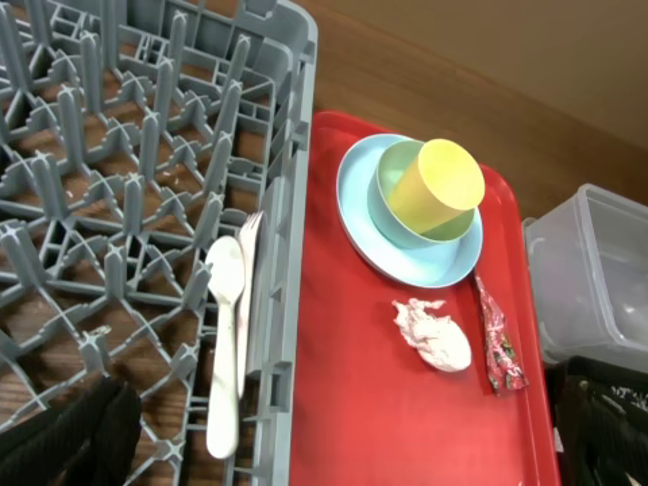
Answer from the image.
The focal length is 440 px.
camera to the surface at <559, 446> distance pls
Approximately 17 inches
When you look at this photo, can you tell me which of the two, the surface at <230, 116> or the surface at <546, 313>, is positioned farther away from the camera that took it?
The surface at <546, 313>
Judging from the image, how far is the surface at <559, 446> from the surface at <546, 313>?
Approximately 5 inches
Depth reading at the surface at <154, 398>?
Approximately 13 inches
Roughly how far is the surface at <154, 398> from the surface at <230, 116> in the actual scene?
Approximately 9 inches
how far away is the surface at <400, 232> from the surface at <266, 447>
Approximately 10 inches
Of the two, the surface at <201, 375> and the surface at <266, 447>, which one is farther back?
The surface at <201, 375>
